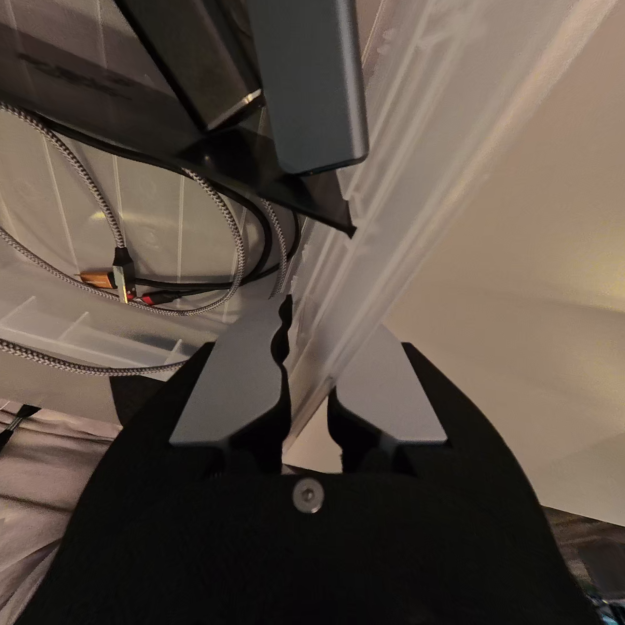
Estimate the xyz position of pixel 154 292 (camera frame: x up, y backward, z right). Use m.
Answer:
(0.014, -0.187, -0.112)

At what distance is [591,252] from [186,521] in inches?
8.59

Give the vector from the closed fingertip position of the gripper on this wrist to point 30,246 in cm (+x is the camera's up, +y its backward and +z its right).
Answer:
(3.8, -3.1, -18.9)

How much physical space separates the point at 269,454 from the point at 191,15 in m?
0.128

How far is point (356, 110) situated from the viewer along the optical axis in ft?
0.220

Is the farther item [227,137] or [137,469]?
[227,137]

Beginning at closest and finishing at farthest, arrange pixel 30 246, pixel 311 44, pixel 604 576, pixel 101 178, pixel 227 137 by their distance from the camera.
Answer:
1. pixel 311 44
2. pixel 227 137
3. pixel 101 178
4. pixel 30 246
5. pixel 604 576

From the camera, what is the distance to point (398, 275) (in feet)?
0.205

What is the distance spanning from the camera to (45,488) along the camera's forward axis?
1.070ft

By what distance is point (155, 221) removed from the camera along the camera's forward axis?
15.9 cm

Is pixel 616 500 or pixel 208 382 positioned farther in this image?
pixel 616 500

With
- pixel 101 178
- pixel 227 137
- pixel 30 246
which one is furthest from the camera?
pixel 30 246

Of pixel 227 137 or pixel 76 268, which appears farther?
pixel 76 268

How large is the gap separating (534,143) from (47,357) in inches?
10.59

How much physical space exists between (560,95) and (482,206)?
0.153 feet

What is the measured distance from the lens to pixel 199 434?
0.065m

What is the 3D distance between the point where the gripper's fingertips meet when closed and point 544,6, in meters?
0.119

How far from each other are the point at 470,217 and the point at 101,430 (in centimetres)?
50.1

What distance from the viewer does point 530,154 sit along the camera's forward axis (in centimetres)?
12.2

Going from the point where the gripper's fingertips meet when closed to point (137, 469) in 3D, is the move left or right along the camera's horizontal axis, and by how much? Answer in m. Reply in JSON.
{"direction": "left", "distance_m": 0.037}

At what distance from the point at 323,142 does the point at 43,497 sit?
1.643 ft

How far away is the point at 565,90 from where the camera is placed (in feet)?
0.351

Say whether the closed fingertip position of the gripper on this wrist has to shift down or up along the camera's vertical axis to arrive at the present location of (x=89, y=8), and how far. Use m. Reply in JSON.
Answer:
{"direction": "up", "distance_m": 0.114}

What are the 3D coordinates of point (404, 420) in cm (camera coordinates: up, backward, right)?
(-2.8, -6.8, 2.4)

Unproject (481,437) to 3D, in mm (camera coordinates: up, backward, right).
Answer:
(-31, -64, 42)

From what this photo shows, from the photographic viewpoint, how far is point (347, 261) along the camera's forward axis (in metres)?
0.087

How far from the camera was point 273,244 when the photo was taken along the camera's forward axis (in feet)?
0.527
